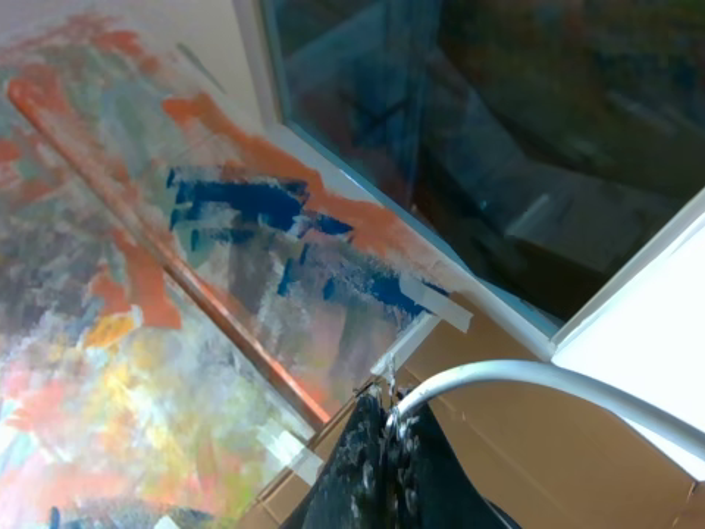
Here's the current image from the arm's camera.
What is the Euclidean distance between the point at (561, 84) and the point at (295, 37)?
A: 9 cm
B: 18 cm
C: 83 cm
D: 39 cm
C
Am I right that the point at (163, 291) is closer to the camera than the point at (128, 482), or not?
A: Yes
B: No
B
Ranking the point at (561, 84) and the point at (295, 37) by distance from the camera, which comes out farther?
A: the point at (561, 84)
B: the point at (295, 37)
A
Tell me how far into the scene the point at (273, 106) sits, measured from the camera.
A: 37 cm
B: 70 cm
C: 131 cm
C
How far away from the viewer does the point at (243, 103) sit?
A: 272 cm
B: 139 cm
B
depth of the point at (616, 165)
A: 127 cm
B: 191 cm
A
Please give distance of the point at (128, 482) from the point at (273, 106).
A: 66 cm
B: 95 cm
B
